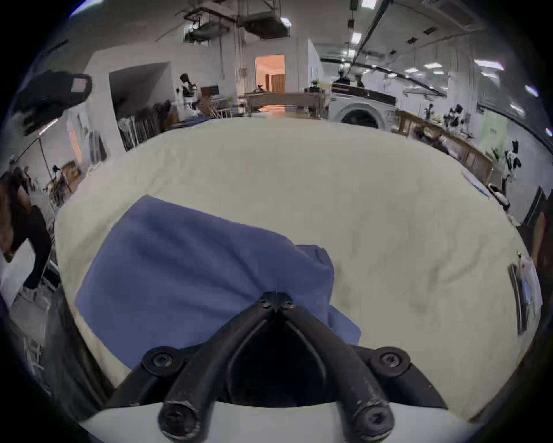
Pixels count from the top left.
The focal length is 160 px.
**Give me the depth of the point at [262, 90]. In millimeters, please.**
2777 mm

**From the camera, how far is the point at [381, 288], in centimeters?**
12.0 cm

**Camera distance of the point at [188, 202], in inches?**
8.6 in

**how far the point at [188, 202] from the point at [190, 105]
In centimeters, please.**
397.9 cm

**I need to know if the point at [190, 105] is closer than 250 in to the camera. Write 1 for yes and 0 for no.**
1

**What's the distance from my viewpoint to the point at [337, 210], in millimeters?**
194 mm

